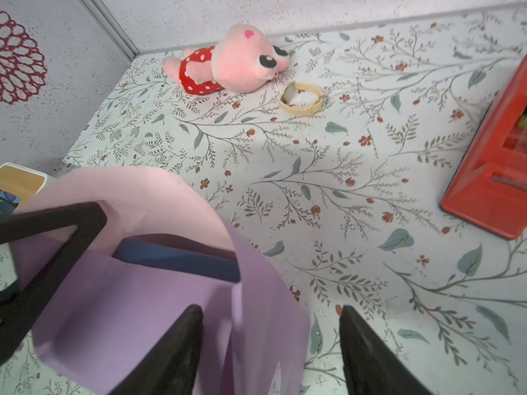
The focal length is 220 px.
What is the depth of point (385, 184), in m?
0.258
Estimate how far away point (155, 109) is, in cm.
46.5
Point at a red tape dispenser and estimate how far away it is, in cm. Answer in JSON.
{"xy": [504, 187], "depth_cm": 16.7}
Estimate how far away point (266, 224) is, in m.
0.279
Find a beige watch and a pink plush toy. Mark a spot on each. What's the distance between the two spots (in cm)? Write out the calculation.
Beige watch: pixel (298, 110), depth ≈ 32.2 cm
Pink plush toy: pixel (236, 66), depth ≈ 33.5 cm
Gap across the image ≈ 11.3 cm
Depth gap = 33.5 - 32.2 = 1.3 cm
Total distance = √(gap across the image² + depth gap²) = √(11.3² + 1.3²) = 11.4 cm
